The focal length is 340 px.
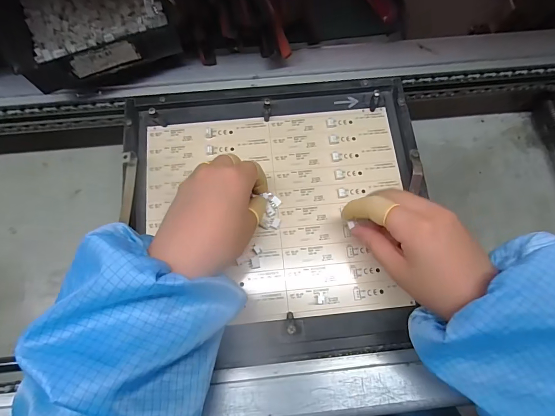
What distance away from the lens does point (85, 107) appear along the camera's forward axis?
378 millimetres

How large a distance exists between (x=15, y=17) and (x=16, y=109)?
93 millimetres

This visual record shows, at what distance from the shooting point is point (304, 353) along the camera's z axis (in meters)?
0.31

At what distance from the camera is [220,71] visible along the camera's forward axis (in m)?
0.38

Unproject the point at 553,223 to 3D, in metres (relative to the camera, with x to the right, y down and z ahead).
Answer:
(0.366, 0.020, 0.452)

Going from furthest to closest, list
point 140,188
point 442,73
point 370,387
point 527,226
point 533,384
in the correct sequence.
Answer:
point 527,226 > point 442,73 > point 140,188 > point 370,387 > point 533,384

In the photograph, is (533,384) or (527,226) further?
(527,226)

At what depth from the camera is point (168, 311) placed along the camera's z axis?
22.2cm

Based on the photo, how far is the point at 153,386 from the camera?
214 mm

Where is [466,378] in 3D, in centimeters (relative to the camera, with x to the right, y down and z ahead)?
(13.3, 12.1, 24.1)

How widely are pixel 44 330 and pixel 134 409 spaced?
0.07 metres

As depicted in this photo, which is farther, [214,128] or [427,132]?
[427,132]

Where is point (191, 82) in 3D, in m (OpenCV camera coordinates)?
(-0.095, -0.138, 0.375)

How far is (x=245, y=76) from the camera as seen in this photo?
0.38m

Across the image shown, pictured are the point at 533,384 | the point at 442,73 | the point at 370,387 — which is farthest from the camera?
the point at 442,73

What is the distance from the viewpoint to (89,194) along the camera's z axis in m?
0.47

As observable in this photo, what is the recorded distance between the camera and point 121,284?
19.4 centimetres

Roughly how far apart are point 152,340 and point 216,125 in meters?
0.23

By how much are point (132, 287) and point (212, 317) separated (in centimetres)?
6.1

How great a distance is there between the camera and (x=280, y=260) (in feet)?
1.08

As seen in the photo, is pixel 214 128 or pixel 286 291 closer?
pixel 286 291

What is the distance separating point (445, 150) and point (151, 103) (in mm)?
383

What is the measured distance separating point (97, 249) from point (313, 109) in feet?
0.86
